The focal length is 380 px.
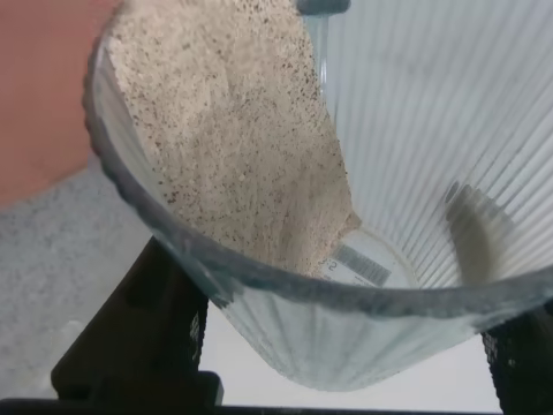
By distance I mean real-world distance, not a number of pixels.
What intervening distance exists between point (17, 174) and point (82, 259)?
0.615ft

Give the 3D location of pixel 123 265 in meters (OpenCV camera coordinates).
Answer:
(-0.124, 0.048, 0.315)

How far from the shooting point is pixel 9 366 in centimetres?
23.0

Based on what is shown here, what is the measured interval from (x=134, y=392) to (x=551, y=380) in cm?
7.6

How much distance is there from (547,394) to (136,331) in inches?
3.18

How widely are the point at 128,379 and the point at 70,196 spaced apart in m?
0.178

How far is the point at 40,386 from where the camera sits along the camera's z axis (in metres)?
0.274

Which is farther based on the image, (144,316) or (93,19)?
(93,19)

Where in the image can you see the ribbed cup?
(424, 183)

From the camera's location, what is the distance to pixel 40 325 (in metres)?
0.242

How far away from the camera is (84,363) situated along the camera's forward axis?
0.222ft

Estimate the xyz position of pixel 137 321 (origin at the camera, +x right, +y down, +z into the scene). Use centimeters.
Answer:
(-2.7, 2.2, 7.6)

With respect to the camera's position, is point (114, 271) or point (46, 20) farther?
point (114, 271)

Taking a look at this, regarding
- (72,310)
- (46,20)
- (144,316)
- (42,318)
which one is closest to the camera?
(144,316)

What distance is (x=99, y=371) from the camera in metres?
0.066

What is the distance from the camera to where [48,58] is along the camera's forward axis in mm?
100

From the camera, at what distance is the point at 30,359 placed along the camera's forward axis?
247 millimetres

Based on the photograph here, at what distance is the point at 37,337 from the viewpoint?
0.243 meters
